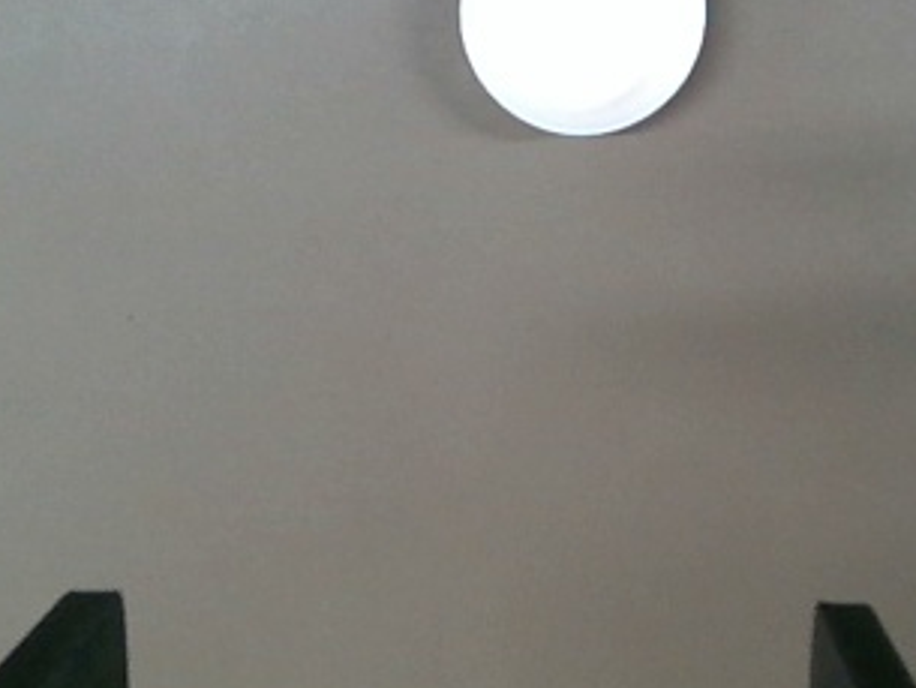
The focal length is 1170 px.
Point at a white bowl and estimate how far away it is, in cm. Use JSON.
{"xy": [584, 4], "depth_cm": 60.1}
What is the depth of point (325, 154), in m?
0.62
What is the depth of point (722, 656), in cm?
66.1
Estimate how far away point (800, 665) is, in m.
0.66
